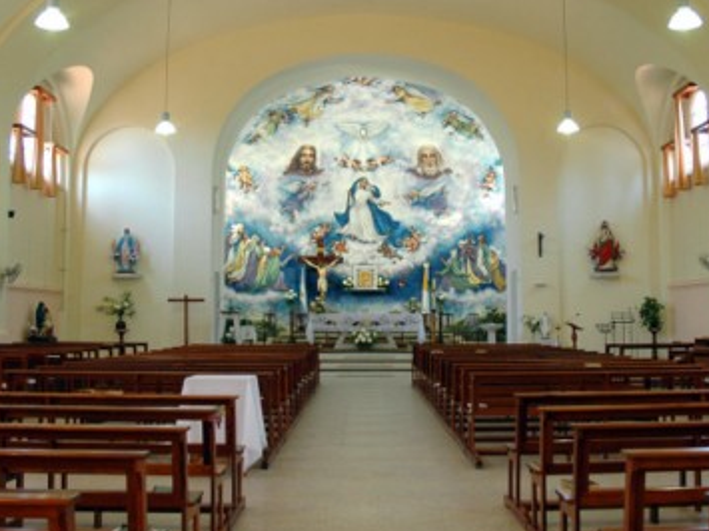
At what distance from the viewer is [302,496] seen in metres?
5.63

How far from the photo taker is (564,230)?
17814 mm

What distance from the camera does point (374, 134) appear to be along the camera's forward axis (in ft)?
73.3

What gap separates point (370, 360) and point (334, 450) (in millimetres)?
10360

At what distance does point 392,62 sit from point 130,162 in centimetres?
584

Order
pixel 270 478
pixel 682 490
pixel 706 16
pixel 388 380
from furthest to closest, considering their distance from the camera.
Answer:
pixel 388 380 > pixel 706 16 > pixel 270 478 > pixel 682 490

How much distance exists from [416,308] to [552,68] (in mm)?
6666

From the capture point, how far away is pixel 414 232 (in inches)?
867

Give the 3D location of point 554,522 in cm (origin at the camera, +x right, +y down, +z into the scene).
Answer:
(108, 138, 480)

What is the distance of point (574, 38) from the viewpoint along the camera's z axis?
1670cm

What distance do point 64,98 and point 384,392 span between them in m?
9.44

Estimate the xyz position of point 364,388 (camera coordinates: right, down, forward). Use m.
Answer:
(0.15, 1.85, 13.47)

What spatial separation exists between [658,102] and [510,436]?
1123cm

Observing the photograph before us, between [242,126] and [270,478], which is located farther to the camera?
[242,126]

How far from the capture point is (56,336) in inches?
698

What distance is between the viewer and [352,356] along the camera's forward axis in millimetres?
18383

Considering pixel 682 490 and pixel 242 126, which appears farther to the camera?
pixel 242 126

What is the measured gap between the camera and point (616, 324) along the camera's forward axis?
17574 millimetres

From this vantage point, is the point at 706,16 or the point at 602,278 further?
the point at 602,278

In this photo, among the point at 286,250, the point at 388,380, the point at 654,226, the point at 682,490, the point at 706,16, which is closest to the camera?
the point at 682,490

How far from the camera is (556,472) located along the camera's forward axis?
4368mm

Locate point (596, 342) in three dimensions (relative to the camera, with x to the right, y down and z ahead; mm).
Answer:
(4820, 1527, 17615)

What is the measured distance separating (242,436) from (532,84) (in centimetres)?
1344
